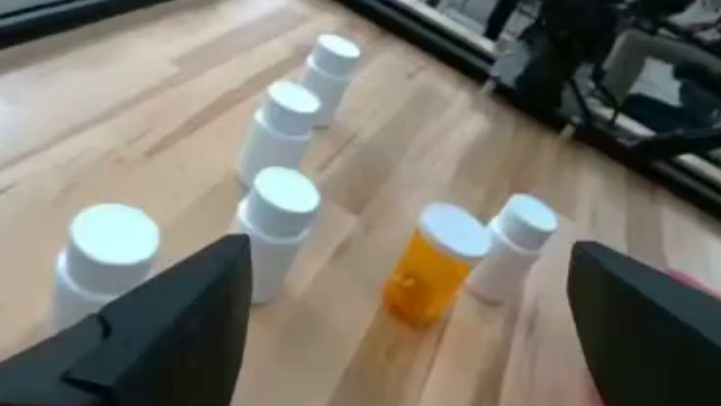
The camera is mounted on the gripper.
Which way, right or left, should a helper shove the white bottle at <279, 205>, as seen by the camera, so the gap between it and the gripper grows? Format: JSON
Answer:
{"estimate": "left"}
If the white bottle at <279, 205> and the orange bottle at <451, 238> swapped places, which one would move rightward in the picture, the white bottle at <279, 205> or the orange bottle at <451, 238>? Format: JSON
Answer:
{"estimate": "the white bottle"}
